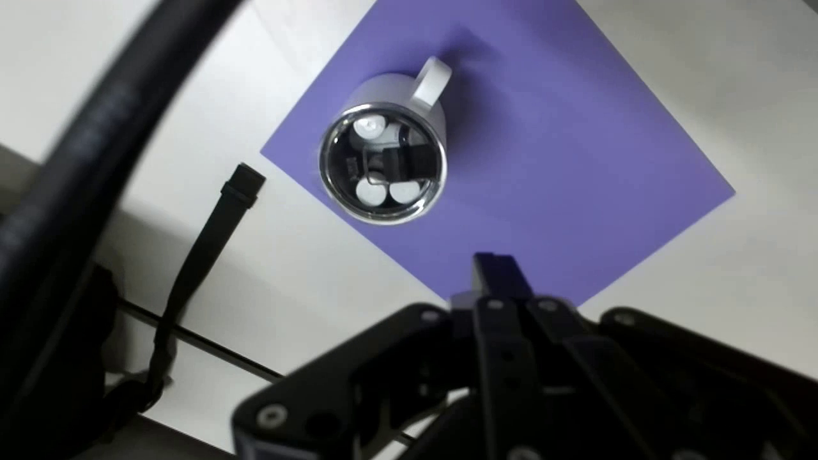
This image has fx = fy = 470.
Q: What is the longest dimension of the mug? Give it in cm. Answer in JSON.
A: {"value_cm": 11.5}
Q: Of the mug and the strap near <131, 398>, which is a longer way from the camera? Answer in JSON.
A: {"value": "strap"}
Q: Width across the mug, please. Give it in cm. Answer in JSON.
A: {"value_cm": 7.9}
Q: What's the length of the vector from the mug near <385, 136> to the strap near <131, 398>? Give it in cm. Answer in JSON.
A: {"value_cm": 46.0}
